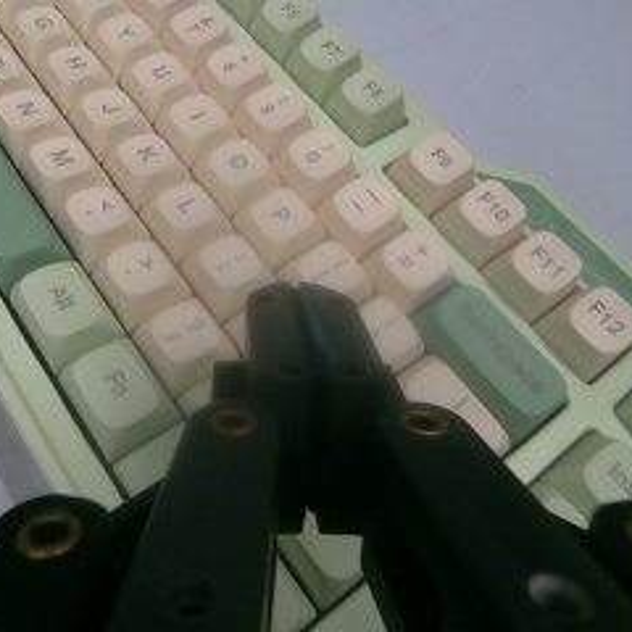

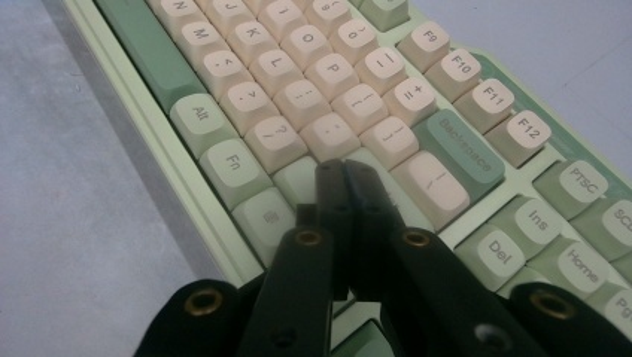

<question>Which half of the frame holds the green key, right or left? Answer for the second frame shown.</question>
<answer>right</answer>
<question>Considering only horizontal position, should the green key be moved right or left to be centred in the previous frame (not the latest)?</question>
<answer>left</answer>
